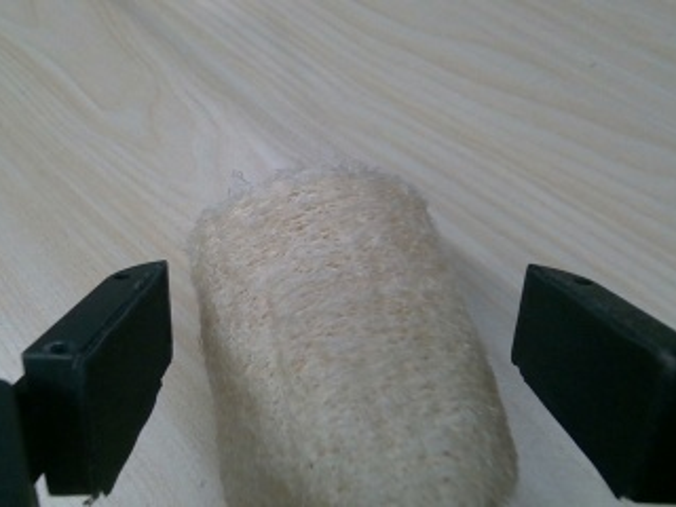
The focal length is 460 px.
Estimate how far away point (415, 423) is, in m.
0.08
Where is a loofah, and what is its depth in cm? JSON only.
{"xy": [358, 408], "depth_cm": 7.9}
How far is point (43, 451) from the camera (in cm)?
6.4
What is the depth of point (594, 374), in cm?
7.4
